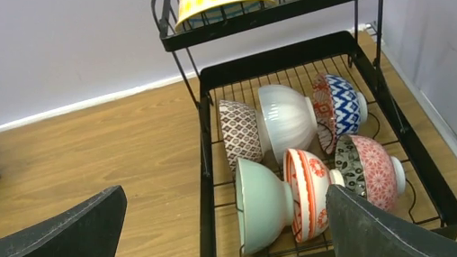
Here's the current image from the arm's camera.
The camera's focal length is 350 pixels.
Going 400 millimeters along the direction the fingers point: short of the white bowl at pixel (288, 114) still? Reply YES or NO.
NO.

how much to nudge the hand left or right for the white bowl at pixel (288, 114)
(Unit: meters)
Right by 0.073 meters.

